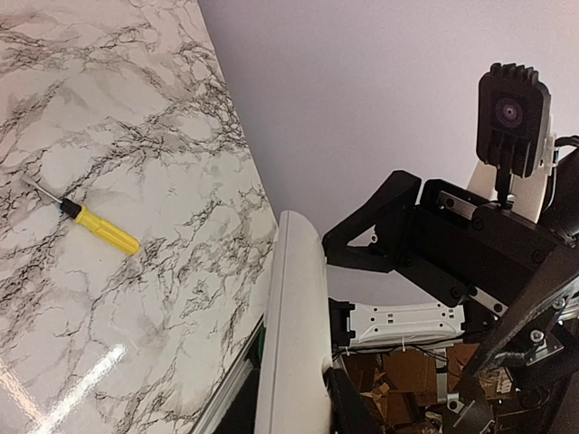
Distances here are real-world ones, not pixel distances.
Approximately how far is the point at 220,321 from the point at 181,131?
0.286 meters

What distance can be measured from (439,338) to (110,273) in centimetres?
47.6

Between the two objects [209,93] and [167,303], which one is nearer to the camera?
[167,303]

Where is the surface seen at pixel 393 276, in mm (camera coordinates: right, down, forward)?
(234, 126, 694)

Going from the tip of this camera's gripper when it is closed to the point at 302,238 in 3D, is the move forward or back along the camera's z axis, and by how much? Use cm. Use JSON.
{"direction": "forward", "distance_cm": 3.1}

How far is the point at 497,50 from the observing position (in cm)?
42.3

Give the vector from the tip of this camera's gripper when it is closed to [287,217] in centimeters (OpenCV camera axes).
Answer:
(-0.5, -5.6, 4.5)

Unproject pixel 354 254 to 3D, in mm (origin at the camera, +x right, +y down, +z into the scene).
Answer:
(31, 17, 161)

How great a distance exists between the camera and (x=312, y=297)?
97 mm

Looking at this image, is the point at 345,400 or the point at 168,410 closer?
the point at 345,400

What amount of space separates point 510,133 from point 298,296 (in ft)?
0.418

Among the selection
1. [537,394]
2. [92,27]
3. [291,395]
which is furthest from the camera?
[537,394]

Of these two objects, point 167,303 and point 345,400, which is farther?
point 167,303

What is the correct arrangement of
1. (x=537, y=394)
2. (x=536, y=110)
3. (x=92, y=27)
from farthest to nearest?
1. (x=537, y=394)
2. (x=92, y=27)
3. (x=536, y=110)

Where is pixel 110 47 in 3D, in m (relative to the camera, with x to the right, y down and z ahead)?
(-0.239, -0.228, 0.301)

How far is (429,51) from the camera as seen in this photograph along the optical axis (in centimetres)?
46.9

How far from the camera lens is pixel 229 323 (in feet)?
1.437

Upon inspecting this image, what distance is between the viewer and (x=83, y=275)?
0.804ft

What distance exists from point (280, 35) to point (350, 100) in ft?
0.646

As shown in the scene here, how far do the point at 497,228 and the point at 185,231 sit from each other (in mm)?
362

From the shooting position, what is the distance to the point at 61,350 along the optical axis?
20.2cm

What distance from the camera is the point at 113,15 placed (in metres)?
0.303

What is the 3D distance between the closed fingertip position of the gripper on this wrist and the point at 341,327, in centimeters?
39.2

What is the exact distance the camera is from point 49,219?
0.720 ft

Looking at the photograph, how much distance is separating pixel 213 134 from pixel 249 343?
1.168 ft

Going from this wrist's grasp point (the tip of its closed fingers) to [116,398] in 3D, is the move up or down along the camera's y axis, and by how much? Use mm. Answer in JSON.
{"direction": "down", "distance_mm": 124}

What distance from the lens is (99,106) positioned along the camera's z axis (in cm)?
28.6
